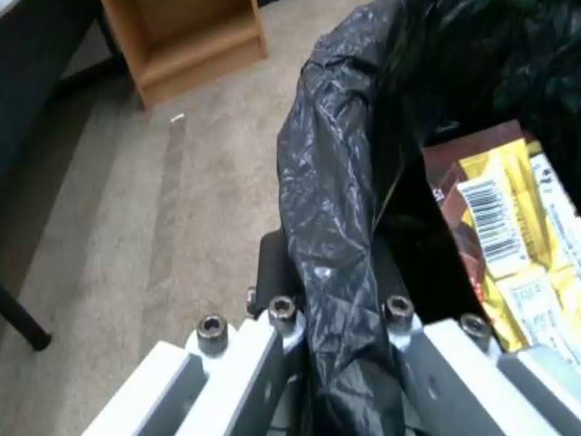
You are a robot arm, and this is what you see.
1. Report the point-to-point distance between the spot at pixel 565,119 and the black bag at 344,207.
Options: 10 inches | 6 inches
6 inches
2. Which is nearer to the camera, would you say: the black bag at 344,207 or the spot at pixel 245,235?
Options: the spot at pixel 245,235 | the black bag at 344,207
the black bag at 344,207
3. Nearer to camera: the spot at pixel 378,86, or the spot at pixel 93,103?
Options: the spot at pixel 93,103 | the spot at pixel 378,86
the spot at pixel 378,86
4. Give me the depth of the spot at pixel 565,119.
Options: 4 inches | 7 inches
7 inches
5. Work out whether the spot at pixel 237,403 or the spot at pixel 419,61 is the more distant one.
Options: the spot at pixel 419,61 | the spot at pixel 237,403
the spot at pixel 419,61
